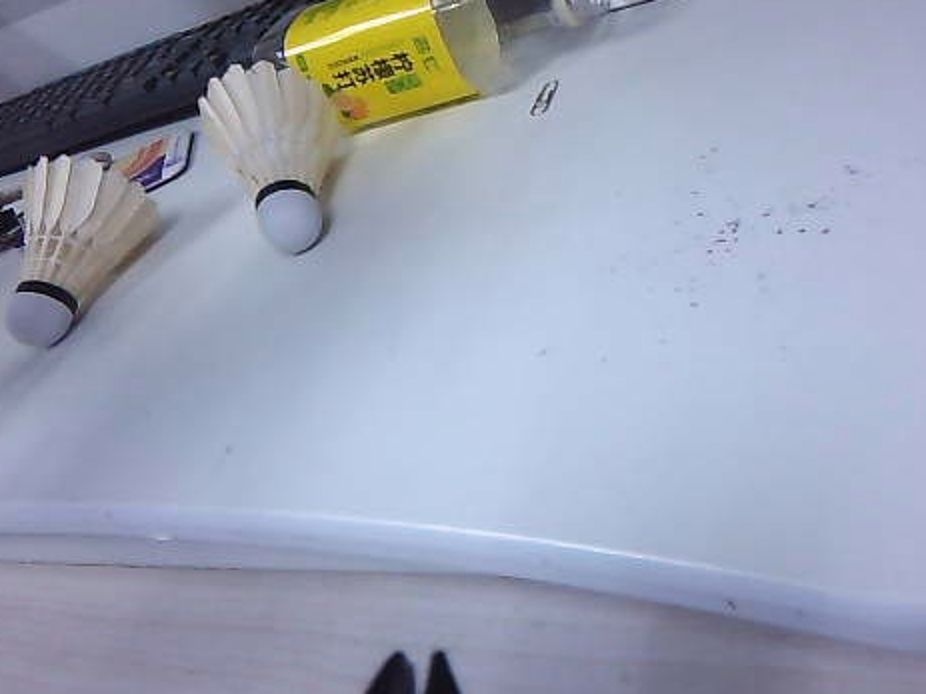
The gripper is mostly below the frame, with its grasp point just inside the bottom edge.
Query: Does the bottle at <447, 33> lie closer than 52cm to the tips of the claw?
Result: Yep
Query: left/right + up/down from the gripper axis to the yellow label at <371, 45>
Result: 6.3cm left and 3.4cm down
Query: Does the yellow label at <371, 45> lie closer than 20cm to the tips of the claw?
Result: Nope
